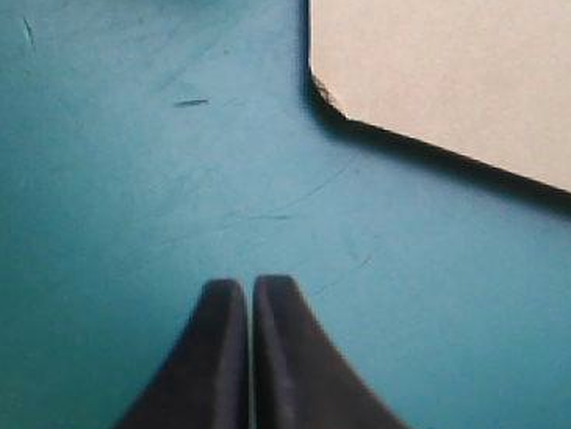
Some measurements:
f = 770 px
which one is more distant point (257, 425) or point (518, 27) Point (518, 27) is deeper.
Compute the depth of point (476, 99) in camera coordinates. 0.225 metres from the camera.
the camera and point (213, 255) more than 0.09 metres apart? Yes
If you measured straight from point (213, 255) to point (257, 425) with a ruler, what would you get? My estimate is 0.103 metres.
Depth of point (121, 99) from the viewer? The camera is 0.215 metres from point (121, 99).
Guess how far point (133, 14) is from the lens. Close to 0.219 metres.
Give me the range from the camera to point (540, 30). Close to 0.230 metres.
